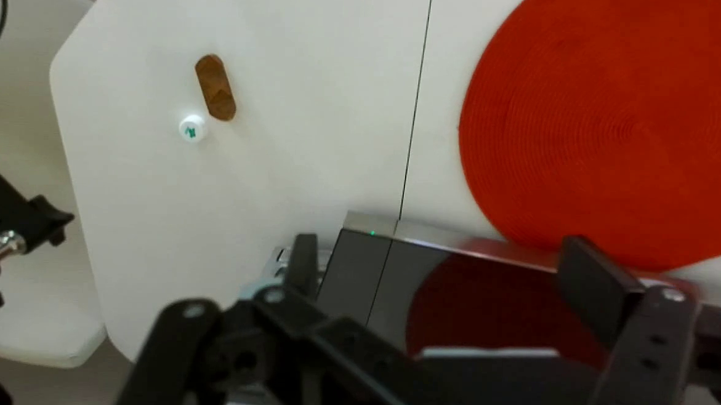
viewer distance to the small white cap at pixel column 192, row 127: 58cm
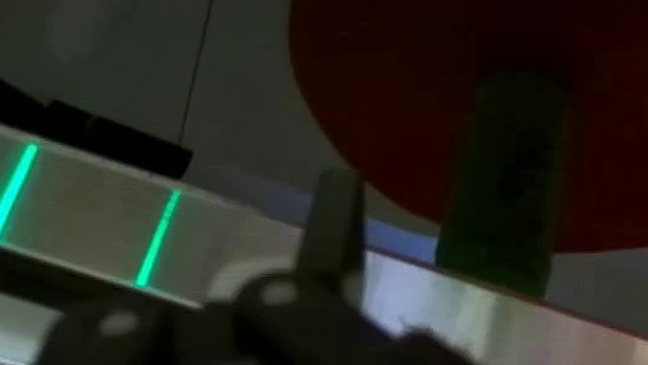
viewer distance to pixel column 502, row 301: 31cm
